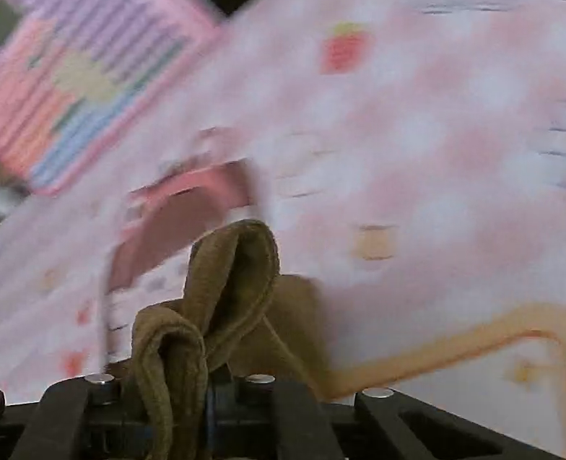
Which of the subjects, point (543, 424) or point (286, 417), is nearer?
point (286, 417)

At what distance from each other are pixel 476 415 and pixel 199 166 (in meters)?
0.28

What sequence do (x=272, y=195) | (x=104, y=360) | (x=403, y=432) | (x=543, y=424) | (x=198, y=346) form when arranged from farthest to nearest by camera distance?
(x=104, y=360), (x=272, y=195), (x=543, y=424), (x=198, y=346), (x=403, y=432)

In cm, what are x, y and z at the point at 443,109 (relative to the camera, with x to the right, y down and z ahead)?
(9.0, -6.5, 28.4)

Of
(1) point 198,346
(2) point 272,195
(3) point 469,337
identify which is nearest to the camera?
(1) point 198,346

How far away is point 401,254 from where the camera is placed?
0.919 feet

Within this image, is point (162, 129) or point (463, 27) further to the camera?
point (162, 129)

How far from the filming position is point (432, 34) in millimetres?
300

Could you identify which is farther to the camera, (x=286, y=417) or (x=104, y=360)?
(x=104, y=360)

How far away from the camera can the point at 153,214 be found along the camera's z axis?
446mm

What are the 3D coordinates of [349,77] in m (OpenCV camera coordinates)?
(0.045, -0.097, 0.338)

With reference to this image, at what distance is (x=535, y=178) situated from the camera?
9.42 inches

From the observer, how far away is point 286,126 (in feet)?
1.20

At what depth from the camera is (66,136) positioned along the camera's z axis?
1.768 feet

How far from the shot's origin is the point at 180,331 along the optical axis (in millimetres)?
112

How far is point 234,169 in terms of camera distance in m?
0.39

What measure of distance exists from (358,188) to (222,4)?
248mm

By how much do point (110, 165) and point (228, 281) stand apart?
17.06 inches

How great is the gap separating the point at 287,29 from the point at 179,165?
0.472 feet

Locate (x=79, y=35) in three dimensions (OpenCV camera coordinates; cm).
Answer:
(-18.7, -18.6, 46.0)

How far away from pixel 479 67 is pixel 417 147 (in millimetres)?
58

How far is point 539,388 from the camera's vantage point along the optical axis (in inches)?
8.30

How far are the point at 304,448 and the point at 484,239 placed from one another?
0.20m
